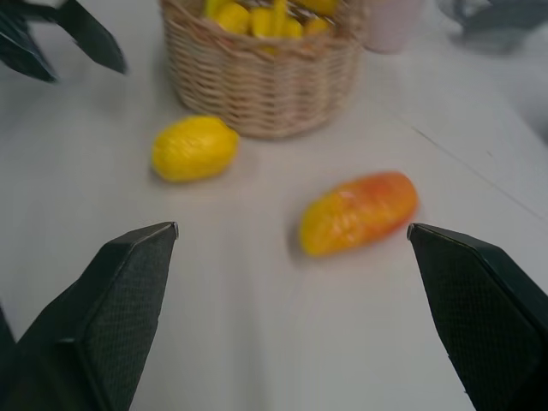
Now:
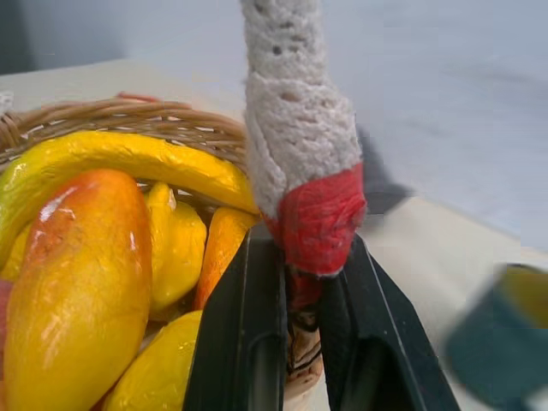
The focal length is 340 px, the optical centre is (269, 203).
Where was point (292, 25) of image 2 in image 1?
out of view
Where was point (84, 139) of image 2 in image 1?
out of view
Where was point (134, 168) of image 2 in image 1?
out of view
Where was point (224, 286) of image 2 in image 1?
on the gripper
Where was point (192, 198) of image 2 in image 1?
out of view
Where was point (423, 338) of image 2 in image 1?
on the gripper
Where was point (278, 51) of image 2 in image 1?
out of view
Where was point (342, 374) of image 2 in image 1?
on the gripper
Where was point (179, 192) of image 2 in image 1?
out of view
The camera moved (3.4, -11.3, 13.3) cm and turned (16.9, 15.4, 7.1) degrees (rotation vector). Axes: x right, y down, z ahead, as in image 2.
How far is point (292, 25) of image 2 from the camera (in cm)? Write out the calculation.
Same point in image 1: out of view, so can't triangulate
Depth by eye ≈ 5.8 cm
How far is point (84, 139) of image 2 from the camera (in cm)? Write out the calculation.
Same point in image 1: out of view, so can't triangulate
Depth by eye ≈ 18.0 cm
